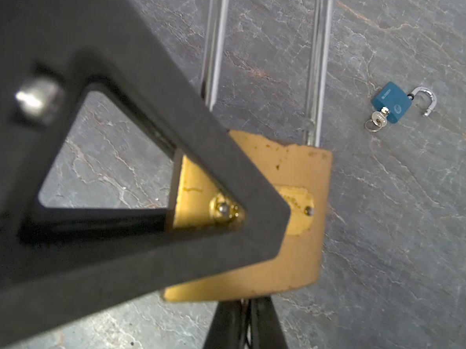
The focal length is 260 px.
1. To slide the brass padlock located at (297, 166) toward the blue padlock located at (391, 98), which way should I push it, left or right, from the camera's view?
Right.
2. Using a depth slice that isolates whichever of the blue padlock located at (391, 98) and the brass padlock located at (297, 166) is nearer, would the slice exclude the brass padlock located at (297, 166)?
No.
3. Does moving the brass padlock located at (297, 166) leftward, as the camera sees it, eat into the gap between it and the blue padlock located at (391, 98)?
No.
4. When painting this scene from back to front, would the blue padlock located at (391, 98) be painted before the brass padlock located at (297, 166)?
Yes.
